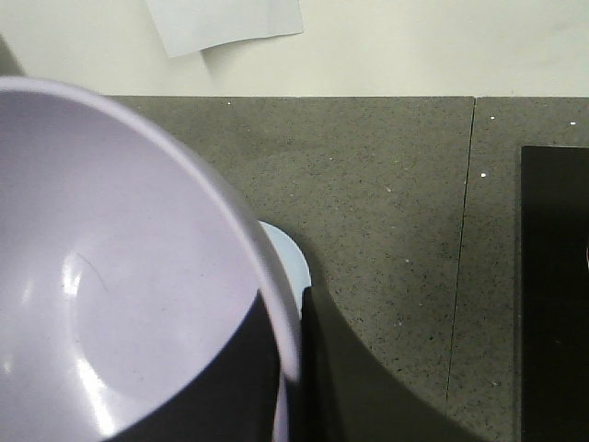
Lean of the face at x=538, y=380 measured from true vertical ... 89 deg
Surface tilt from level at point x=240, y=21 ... 87 deg
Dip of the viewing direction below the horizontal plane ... 49 deg
